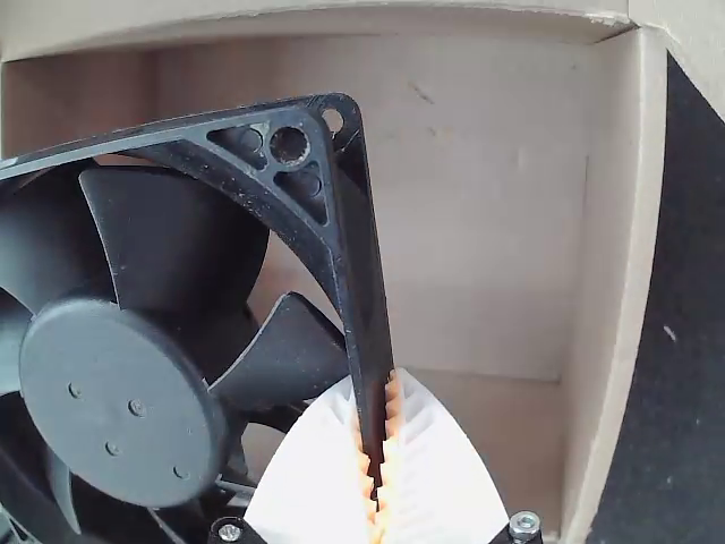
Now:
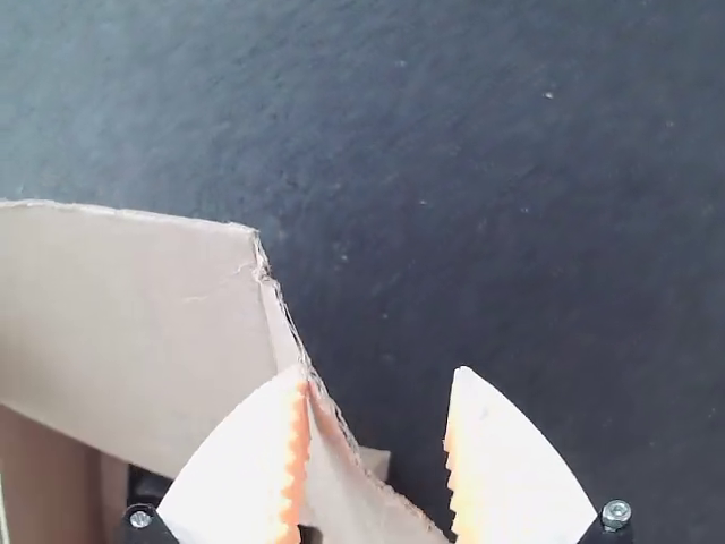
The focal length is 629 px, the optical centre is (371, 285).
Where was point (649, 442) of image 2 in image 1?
out of view
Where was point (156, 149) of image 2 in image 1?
out of view
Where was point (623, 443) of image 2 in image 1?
out of view
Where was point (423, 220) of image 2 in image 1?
out of view
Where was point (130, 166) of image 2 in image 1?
out of view
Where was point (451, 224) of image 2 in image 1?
out of view
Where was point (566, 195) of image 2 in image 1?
out of view
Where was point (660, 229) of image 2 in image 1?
out of view
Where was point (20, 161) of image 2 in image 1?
out of view
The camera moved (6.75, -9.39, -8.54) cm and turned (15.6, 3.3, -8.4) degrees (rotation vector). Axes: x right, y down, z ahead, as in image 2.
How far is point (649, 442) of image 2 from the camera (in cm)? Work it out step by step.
Match in image 1: out of view, so can't triangulate
Estimated depth ≈ 25.7 cm
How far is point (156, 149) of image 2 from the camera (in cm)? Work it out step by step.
Match in image 1: out of view, so can't triangulate
Estimated depth ≈ 31.2 cm
